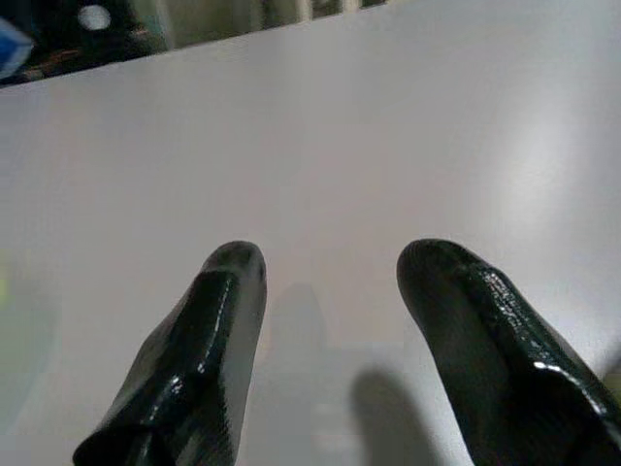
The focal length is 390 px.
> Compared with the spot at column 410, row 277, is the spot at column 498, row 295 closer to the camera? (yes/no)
yes
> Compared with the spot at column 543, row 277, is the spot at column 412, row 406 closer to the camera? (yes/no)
yes
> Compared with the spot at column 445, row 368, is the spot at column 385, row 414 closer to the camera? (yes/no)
no
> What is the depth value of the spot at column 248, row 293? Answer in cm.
8.5
